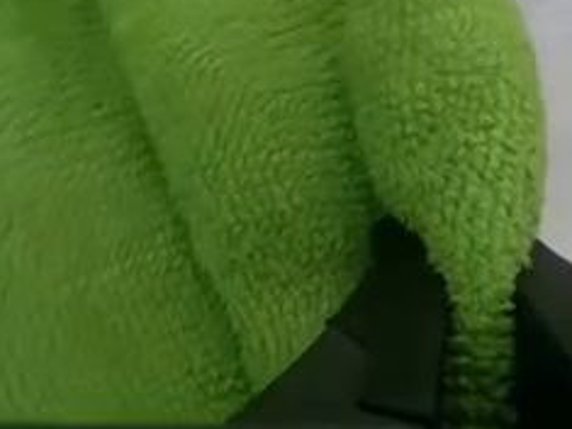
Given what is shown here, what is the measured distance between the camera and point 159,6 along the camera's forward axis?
11.0 centimetres

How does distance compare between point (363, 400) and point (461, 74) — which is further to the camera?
point (461, 74)

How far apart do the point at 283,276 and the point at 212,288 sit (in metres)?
0.01

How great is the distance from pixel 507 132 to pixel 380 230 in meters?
0.02

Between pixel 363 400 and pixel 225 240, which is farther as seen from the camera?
pixel 225 240

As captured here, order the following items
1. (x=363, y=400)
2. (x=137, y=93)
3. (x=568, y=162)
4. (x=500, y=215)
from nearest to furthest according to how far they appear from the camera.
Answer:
1. (x=363, y=400)
2. (x=500, y=215)
3. (x=137, y=93)
4. (x=568, y=162)

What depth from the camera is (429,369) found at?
0.07m

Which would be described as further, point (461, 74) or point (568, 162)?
point (568, 162)

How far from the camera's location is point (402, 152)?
0.10 metres

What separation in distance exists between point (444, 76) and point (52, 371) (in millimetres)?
63

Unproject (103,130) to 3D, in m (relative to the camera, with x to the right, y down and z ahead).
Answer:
(-0.026, -0.012, 0.116)

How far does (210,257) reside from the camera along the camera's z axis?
0.11 metres

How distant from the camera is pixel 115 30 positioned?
112 mm

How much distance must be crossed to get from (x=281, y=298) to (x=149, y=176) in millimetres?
27

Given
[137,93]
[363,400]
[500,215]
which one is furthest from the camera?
[137,93]

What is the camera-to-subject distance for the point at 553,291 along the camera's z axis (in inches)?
3.19

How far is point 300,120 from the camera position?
0.10 meters

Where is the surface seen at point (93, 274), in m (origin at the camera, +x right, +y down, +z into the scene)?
(-0.025, 0.008, 0.111)

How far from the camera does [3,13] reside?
11.8 cm

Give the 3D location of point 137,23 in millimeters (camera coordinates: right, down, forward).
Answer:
(-20, -27, 111)

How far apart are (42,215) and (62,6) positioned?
32 mm

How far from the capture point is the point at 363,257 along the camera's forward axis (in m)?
0.10
